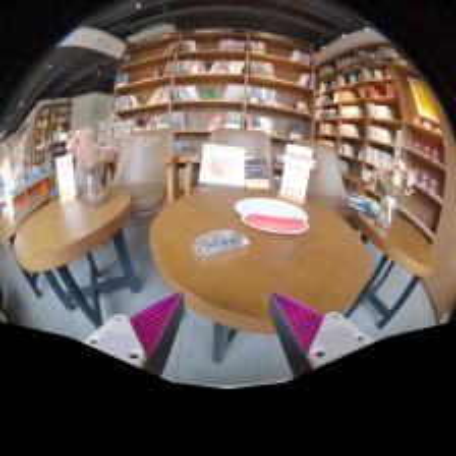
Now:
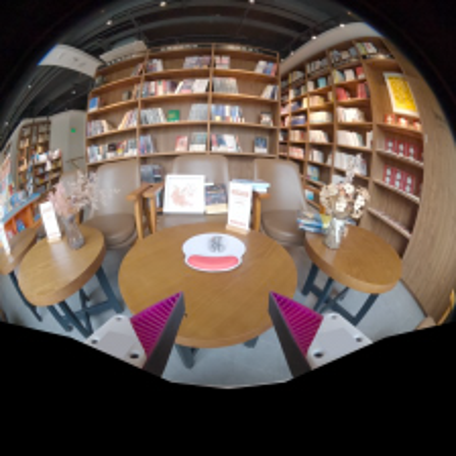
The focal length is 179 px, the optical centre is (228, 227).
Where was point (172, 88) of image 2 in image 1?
[206, 68]
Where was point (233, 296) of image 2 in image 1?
[311, 261]
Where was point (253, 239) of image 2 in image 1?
[311, 208]
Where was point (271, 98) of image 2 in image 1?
[307, 86]
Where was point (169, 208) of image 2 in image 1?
[206, 178]
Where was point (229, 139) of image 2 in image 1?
[264, 121]
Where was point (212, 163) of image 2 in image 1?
[253, 138]
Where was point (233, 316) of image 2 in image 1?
[318, 285]
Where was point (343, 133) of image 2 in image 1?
[373, 129]
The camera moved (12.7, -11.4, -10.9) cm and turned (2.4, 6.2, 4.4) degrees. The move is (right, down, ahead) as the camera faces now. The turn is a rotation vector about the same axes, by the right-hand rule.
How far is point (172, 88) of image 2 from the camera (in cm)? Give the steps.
Same point in image 1: (206, 68)
Lens distortion: too large to triangulate
Estimated depth: about 160.1 cm
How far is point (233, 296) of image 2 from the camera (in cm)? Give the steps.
Same point in image 1: (311, 261)
Lens distortion: too large to triangulate
Estimated depth: about 46.2 cm
